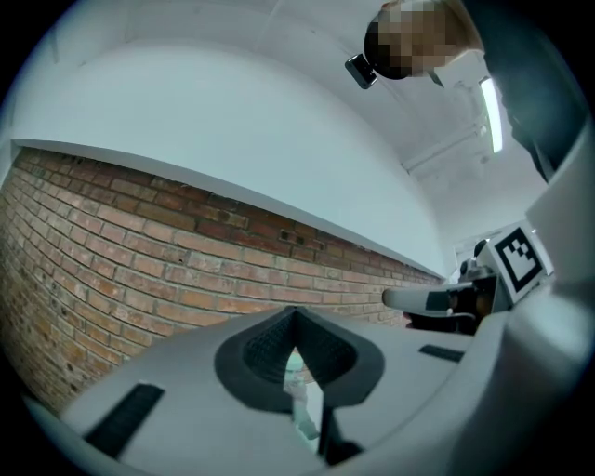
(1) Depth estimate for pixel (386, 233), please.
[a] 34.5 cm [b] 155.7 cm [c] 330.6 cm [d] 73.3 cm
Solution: [d] 73.3 cm
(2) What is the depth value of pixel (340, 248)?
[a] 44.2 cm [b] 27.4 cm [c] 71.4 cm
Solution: [c] 71.4 cm
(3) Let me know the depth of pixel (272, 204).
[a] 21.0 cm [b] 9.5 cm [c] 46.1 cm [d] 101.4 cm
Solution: [c] 46.1 cm
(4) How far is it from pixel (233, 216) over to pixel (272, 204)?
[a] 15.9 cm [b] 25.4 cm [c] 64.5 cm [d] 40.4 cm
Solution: [a] 15.9 cm
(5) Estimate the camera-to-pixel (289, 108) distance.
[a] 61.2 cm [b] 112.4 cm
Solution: [a] 61.2 cm
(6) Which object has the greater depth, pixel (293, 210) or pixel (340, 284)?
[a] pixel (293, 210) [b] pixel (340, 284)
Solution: [b] pixel (340, 284)
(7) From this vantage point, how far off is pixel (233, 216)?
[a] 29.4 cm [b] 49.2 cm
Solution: [b] 49.2 cm
